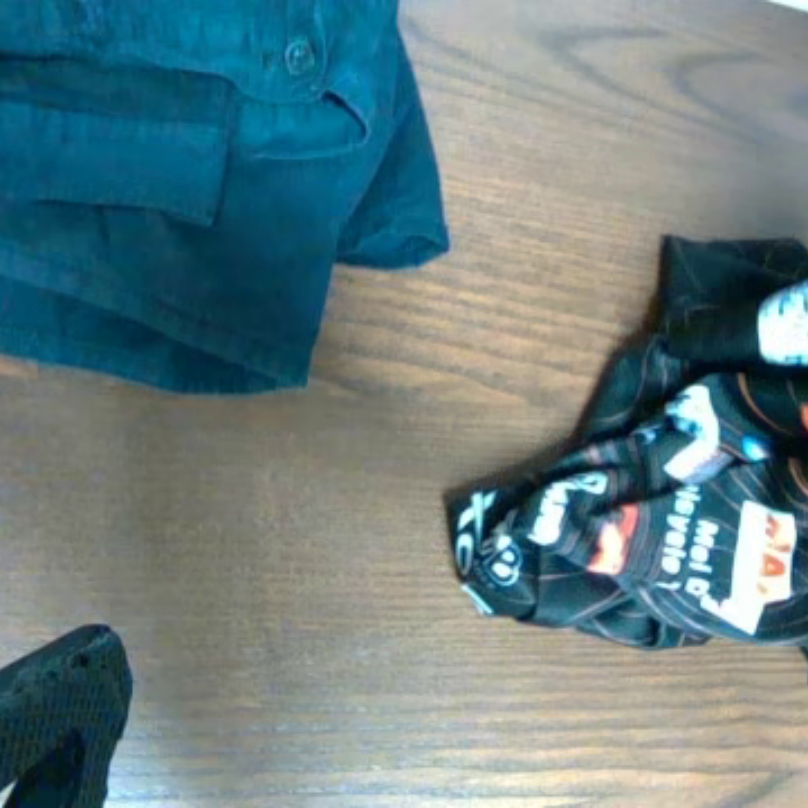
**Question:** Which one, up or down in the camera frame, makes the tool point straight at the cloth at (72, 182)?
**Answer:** Up.

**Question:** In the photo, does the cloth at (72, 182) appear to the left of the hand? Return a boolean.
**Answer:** True

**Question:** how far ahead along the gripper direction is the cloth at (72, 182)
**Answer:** 21.7 cm.

